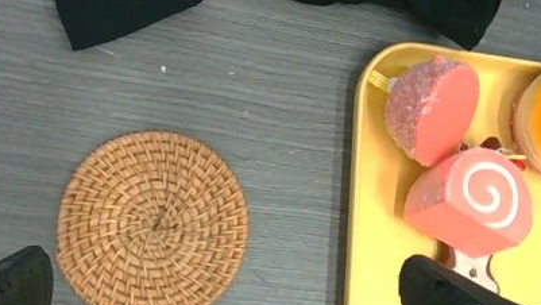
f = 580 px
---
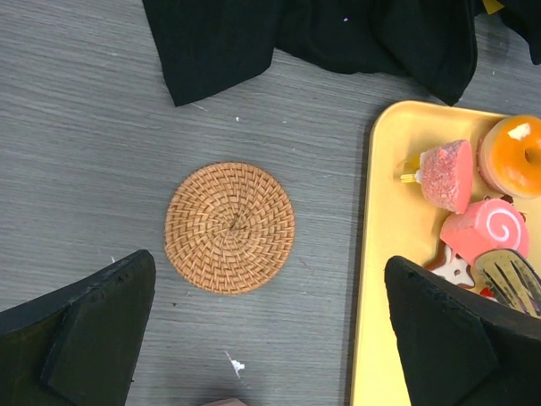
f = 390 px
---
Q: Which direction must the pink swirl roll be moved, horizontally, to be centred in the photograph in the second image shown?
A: left
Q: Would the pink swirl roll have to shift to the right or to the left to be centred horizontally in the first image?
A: left
